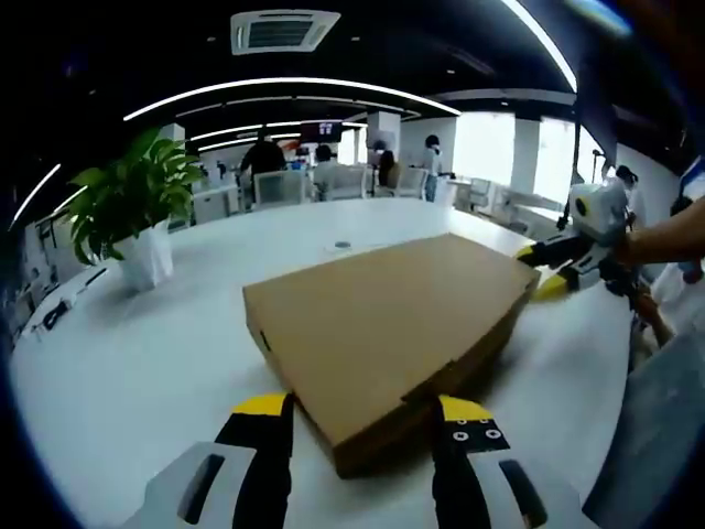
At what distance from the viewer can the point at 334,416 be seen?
0.283 feet

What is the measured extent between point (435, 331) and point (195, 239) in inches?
31.17

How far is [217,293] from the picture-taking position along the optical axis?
34.3 cm

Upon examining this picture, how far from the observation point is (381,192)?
3106 millimetres

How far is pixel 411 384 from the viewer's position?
10.0 cm

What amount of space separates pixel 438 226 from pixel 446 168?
504.1 cm

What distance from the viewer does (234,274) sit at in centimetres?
40.0

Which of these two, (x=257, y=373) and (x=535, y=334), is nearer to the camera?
(x=257, y=373)

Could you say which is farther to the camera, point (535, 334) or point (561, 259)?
point (535, 334)

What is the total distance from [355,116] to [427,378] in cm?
697.7

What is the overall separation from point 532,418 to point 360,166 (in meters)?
2.68

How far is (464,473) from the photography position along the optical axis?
5.0 cm

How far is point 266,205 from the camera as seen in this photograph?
72.16 inches

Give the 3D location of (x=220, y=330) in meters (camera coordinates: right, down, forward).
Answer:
(-0.194, 0.055, 0.267)

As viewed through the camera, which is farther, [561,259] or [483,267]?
[561,259]

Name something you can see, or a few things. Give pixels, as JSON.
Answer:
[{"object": "ceiling vent", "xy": [272, 30]}]

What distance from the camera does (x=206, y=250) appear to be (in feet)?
1.70

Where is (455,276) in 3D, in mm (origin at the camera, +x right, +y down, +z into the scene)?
(78, -11, 190)
